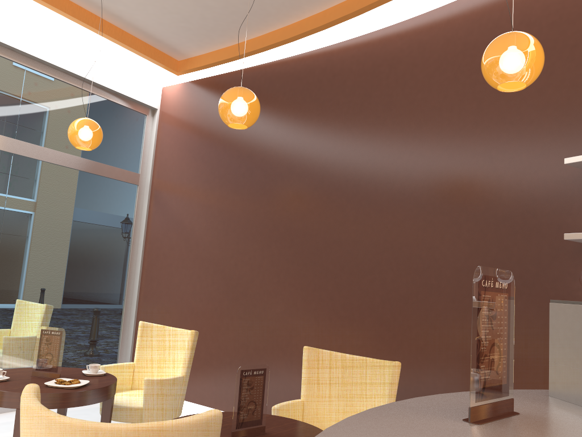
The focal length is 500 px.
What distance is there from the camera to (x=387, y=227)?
425cm

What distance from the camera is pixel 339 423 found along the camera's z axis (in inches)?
48.0

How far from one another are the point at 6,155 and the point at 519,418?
502 centimetres

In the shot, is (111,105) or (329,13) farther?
(111,105)

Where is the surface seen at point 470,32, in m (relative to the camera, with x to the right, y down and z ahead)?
(1.40, -1.46, 3.94)

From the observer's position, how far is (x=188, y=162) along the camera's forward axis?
5982 millimetres

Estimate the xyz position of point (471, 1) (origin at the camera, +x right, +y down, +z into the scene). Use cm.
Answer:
(142, -170, 397)

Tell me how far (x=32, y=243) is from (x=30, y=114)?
4.29 feet

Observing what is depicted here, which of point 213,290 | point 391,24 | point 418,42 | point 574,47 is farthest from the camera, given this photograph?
point 213,290

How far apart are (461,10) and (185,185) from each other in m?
3.48

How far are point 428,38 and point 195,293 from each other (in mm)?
3498

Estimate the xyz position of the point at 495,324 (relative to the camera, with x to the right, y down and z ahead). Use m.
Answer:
(0.58, 0.30, 1.44)

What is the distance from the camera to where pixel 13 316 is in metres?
4.95

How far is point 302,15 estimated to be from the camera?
4870mm

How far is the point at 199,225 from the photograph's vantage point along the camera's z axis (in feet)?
18.8

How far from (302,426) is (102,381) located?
1.53 meters

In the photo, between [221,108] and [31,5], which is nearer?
[221,108]

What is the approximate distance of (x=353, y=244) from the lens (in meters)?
4.47

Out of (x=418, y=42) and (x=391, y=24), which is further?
(x=391, y=24)

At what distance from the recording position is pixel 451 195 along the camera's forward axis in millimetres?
3864

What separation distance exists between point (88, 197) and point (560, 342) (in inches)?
200

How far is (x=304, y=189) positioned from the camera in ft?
16.2

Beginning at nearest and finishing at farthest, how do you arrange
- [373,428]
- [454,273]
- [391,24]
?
[373,428] → [454,273] → [391,24]
